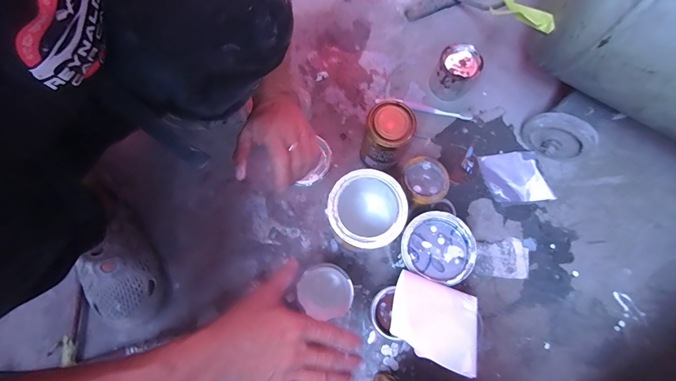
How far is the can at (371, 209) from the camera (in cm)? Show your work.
Edge pixels: (325, 209), (408, 209)
Actual span ≈ 12.9 cm
Span in pixels = 408 − 325 = 83 px
Focal length ≈ 320 px
Depth = focal length × actual span ÷ span in pixels = 320 × 12.9 ÷ 83 = 49.7 cm
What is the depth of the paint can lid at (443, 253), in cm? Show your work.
Edge pixels: (400, 248), (477, 248)
Actual span ≈ 10.5 cm
Span in pixels = 477 − 400 = 77 px
Depth = focal length × actual span ÷ span in pixels = 320 × 10.5 ÷ 77 = 43.6 cm
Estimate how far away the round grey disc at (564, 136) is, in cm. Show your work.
Edge pixels: (522, 127), (595, 145)
Actual span ≈ 12.6 cm
Span in pixels = √((595 − 522)² + (145 − 127)²) = 75 px
Depth = focal length × actual span ÷ span in pixels = 320 × 12.6 ÷ 75 = 53.8 cm
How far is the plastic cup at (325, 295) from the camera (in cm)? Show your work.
Edge pixels: (296, 292), (354, 292)
Actual span ≈ 8.6 cm
Span in pixels = 354 − 296 = 58 px
Depth = focal length × actual span ÷ span in pixels = 320 × 8.6 ÷ 58 = 47.4 cm
